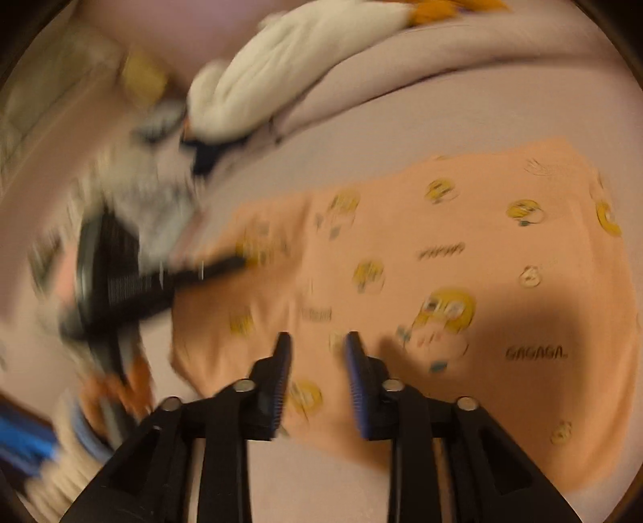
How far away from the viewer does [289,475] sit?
0.156 metres

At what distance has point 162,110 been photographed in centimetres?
103.4

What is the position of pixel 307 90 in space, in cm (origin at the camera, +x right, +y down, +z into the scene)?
(-3.0, -40.0, 42.5)

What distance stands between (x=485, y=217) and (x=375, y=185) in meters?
0.131

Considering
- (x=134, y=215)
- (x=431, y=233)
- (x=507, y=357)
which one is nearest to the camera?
(x=507, y=357)

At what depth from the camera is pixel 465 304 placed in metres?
0.145

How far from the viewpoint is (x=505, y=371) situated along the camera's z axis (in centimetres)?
10.8

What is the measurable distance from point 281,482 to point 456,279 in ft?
0.716

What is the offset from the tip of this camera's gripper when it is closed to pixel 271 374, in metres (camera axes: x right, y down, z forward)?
(-0.019, 0.000, -0.044)

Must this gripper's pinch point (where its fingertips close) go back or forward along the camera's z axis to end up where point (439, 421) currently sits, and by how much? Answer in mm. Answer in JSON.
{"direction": "back", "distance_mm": 67}

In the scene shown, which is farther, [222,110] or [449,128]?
[222,110]

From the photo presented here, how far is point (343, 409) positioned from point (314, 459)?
51mm

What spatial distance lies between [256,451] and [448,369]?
0.612 ft

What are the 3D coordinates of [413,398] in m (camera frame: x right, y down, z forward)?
(0.030, 0.040, 0.070)

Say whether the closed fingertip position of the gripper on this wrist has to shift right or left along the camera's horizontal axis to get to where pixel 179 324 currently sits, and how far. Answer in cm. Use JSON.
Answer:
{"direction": "left", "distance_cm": 13.0}

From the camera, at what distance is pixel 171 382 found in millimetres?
363

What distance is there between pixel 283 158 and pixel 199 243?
30.9 cm

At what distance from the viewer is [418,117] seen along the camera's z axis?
0.895 ft

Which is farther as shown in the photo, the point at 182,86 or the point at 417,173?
the point at 182,86

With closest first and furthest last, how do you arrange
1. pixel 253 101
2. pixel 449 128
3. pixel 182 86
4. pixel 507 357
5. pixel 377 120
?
pixel 507 357 → pixel 449 128 → pixel 377 120 → pixel 253 101 → pixel 182 86

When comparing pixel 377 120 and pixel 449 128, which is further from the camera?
pixel 377 120

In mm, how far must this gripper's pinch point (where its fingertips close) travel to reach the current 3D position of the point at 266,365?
44

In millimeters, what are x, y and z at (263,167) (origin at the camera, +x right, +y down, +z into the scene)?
(-139, -258, 540)

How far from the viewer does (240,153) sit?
63.1cm

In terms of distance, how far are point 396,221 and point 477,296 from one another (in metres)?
0.105

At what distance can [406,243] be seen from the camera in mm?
200

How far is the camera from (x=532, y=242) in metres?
0.126
